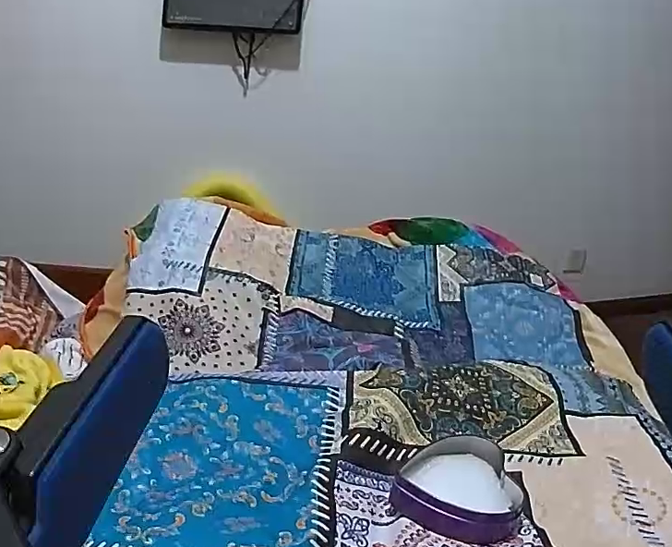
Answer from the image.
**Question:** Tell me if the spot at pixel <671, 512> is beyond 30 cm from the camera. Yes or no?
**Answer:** yes

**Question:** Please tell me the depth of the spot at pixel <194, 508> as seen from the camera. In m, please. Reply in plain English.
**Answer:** Relative to the camera, the spot at pixel <194, 508> sits at a depth of 0.390 m.

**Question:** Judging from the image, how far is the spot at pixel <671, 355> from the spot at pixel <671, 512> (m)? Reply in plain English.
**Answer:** Measured in 3D, the distance from the spot at pixel <671, 355> to the spot at pixel <671, 512> is 0.448 m.

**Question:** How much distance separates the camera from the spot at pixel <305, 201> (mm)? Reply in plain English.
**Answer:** In camera coordinates, the spot at pixel <305, 201> has a depth of 1742 mm.

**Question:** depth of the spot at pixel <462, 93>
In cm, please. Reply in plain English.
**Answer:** The depth of the spot at pixel <462, 93> is 166.7 cm.

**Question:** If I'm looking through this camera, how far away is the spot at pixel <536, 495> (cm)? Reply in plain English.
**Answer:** The distance from the camera to the spot at pixel <536, 495> is 45.0 cm.

